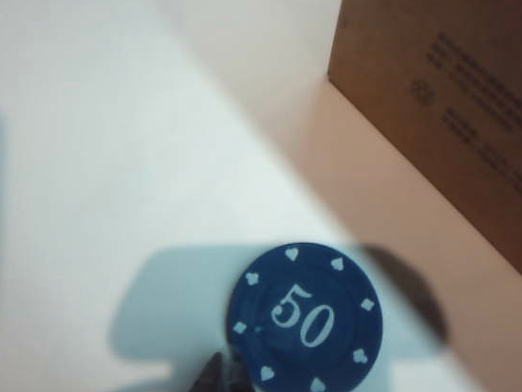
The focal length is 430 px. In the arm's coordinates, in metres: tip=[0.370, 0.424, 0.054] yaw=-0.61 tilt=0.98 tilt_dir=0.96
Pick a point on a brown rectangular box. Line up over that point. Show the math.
Brown rectangular box: pixel (461, 102)
Going straight down, the gripper lands at: (230, 357)
Gap right in the picture ≈ 0.051 m
Gap up in the picture ≈ 0.053 m
Picture right, in the arm's axes = (cos(yaw), sin(yaw)) = (cos(-0.61), sin(-0.61)) = (0.820, -0.573)
Picture up, in the arm's axes = (-sin(yaw), cos(yaw)) = (0.573, 0.820)
Move = gap right × picture right + gap up × picture up = 0.051 × (0.820, -0.573) + 0.053 × (0.573, 0.820) = (0.072, 0.014) m
New position = tip + move = (0.370, 0.424) + (0.072, 0.014) = (0.442, 0.438) m
Length of the move = √(0.072² + 0.014²) = 0.073 m
Lined up already (within 0.02 m)? 0.073 ≥ 0.02, so no
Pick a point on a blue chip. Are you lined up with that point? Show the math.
Blue chip: pixel (305, 321)
Going straight down, the gripper lands at: (230, 357)
Gap right in the picture ≈ 0.018 m
Gap up in the picture ≈ 0.009 m
Picture right, in the arm's axes = (cos(yaw), sin(yaw)) = (cos(-0.61), sin(-0.61)) = (0.820, -0.573)
Picture up, in the arm's axes = (-sin(yaw), cos(yaw)) = (0.573, 0.820)
Move = gap right × picture right + gap up × picture up = 0.018 × (0.820, -0.573) + 0.009 × (0.573, 0.820) = (0.020, -0.003) m
New position = tip + move = (0.370, 0.424) + (0.020, -0.003) = (0.390, 0.421) m
Length of the move = √(0.020² + (-0.003)²) = 0.02022 m
Lined up (within 0.02 m)? 0.02022 ≥ 0.02, so no
